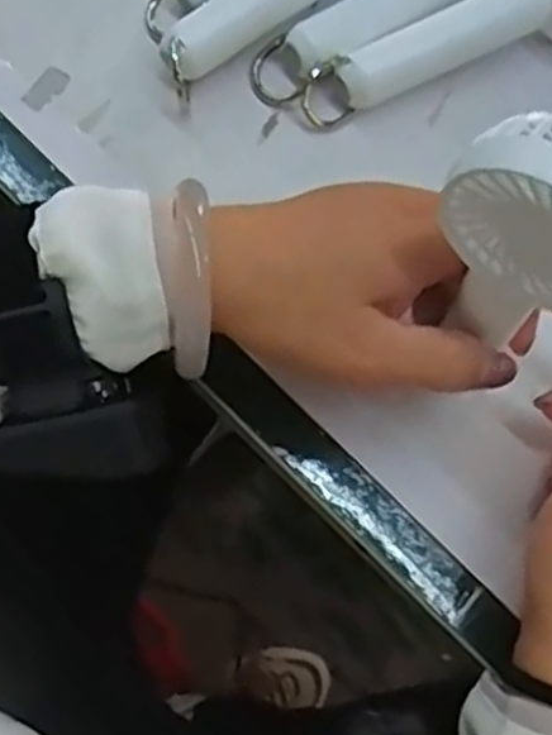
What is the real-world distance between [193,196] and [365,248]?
0.062 meters

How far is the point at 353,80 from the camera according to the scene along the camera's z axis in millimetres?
386

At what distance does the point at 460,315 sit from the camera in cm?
30.8

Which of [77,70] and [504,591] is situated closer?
[504,591]

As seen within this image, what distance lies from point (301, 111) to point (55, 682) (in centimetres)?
36.7

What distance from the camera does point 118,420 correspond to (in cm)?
30.9

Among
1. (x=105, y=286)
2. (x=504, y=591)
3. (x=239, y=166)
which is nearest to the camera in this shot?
(x=105, y=286)

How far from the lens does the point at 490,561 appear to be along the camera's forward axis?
346 mm

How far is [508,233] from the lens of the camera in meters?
0.259

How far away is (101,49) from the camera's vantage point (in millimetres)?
405

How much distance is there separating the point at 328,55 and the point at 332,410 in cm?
15.8

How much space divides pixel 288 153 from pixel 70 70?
0.108 meters

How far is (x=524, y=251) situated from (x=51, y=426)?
0.173 meters

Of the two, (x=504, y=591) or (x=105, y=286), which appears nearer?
(x=105, y=286)

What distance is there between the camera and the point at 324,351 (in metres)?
0.286

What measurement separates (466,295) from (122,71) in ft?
0.664

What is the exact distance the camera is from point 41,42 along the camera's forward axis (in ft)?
1.316

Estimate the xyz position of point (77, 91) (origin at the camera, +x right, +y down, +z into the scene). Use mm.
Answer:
(-91, -126, 396)

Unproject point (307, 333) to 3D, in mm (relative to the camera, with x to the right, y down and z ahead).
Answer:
(10, -11, 284)

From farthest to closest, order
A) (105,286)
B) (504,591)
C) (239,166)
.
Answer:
(239,166) → (504,591) → (105,286)

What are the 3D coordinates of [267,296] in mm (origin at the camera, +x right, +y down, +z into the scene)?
(-3, -23, 283)

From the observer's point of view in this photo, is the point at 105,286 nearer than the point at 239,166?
Yes

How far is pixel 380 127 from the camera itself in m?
0.400
